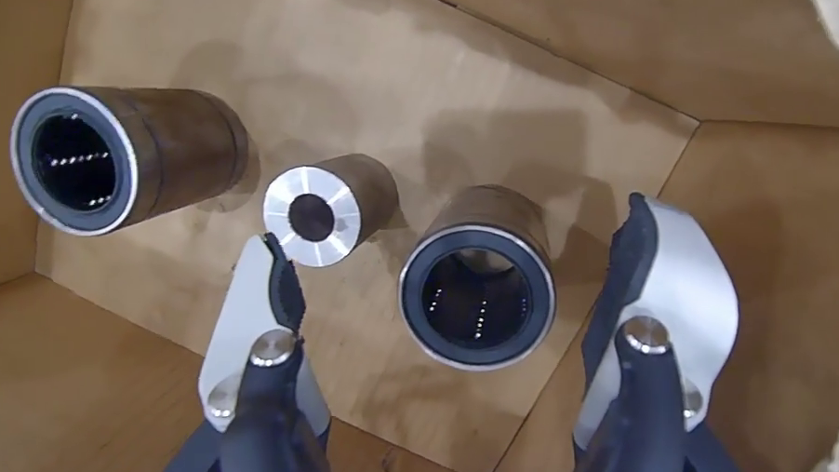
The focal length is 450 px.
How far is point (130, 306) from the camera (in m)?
0.24
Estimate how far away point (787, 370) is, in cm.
8.9
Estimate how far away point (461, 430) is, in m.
0.24
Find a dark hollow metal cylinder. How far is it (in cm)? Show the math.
Pixel: (164, 130)
Endpoints: (128, 225), (130, 88)
Apparent size = sqrt((130 - 128)**2 + (225 - 88)**2) = 137 px
Actual size ~ 4.9 cm
Distance = focal length * actual size / apparent size = 450 * 4.9 / 137 = 16.1 cm
